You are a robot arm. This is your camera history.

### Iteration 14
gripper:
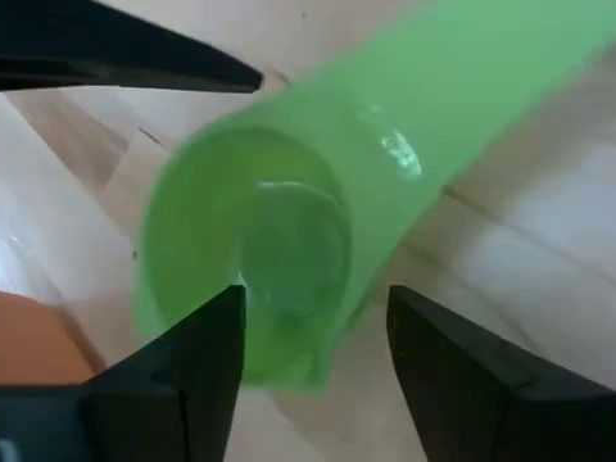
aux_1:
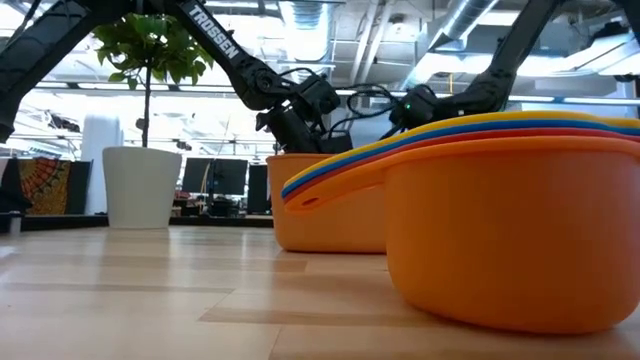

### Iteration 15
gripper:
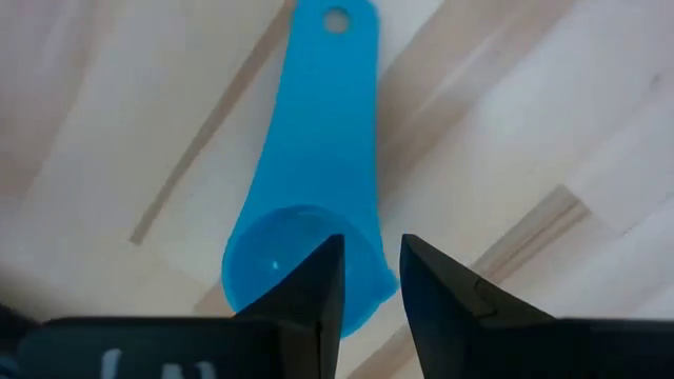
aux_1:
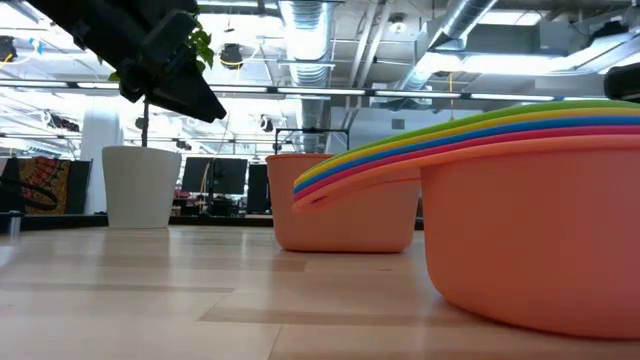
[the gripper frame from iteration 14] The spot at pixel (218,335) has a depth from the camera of 0.08 meters.
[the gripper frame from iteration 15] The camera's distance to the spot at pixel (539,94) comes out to 0.13 meters.
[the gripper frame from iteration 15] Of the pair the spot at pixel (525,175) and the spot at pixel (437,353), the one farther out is the spot at pixel (525,175).
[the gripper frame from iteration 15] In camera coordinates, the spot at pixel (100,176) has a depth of 0.14 meters.
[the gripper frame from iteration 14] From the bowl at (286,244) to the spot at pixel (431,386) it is 0.06 meters.
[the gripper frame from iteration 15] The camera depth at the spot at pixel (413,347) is 0.17 meters.
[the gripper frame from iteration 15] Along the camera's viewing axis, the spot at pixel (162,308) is 0.16 meters out.
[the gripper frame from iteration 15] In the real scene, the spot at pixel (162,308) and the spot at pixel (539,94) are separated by 0.19 meters, point to point.
